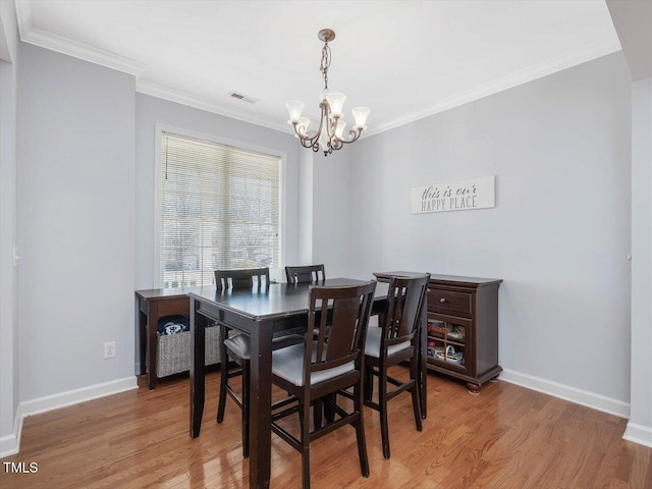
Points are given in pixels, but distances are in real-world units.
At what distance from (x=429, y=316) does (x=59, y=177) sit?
3.14 meters

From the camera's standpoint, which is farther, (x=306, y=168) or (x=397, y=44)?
(x=306, y=168)

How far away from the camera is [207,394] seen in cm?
269

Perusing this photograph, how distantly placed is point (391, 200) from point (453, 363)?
6.23 feet

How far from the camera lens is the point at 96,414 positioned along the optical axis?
233 centimetres

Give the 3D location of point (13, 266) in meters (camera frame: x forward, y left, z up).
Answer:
(1.93, 1.81, -0.13)

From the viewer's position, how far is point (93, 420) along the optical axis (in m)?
2.25

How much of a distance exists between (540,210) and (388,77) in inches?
66.5

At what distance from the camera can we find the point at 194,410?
2035mm

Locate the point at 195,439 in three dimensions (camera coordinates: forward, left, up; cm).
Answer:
(203, 80, -119)

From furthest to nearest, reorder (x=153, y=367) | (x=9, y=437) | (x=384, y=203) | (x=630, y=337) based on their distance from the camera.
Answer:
(x=384, y=203) → (x=153, y=367) → (x=630, y=337) → (x=9, y=437)

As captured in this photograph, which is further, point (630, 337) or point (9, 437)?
point (630, 337)

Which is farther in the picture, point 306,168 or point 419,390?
point 306,168

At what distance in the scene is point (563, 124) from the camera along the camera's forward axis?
2.63 m

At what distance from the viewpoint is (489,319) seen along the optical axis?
2.87 m

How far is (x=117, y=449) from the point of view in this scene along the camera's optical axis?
193cm

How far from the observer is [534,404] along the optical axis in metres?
2.51

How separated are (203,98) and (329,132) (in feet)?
5.48

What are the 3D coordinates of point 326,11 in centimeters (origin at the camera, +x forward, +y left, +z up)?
(206, 0, 144)

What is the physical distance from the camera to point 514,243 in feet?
9.50

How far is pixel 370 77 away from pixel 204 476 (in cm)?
305

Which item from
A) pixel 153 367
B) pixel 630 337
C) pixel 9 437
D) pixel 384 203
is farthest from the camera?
pixel 384 203

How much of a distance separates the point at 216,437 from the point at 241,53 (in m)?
2.69
